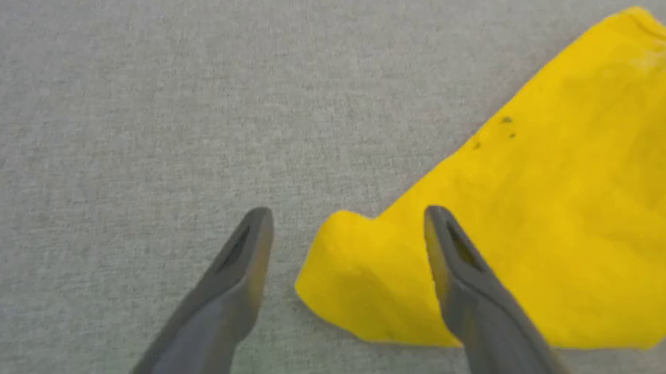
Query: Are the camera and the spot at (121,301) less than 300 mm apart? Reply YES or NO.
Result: YES
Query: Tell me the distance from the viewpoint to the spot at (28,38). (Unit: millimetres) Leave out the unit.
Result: 184
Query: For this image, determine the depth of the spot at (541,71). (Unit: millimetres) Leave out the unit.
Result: 170
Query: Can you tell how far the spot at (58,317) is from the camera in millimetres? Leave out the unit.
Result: 120
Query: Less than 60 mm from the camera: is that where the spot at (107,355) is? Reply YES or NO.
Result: NO
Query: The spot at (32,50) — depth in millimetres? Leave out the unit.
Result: 180
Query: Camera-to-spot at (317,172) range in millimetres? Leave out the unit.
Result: 149
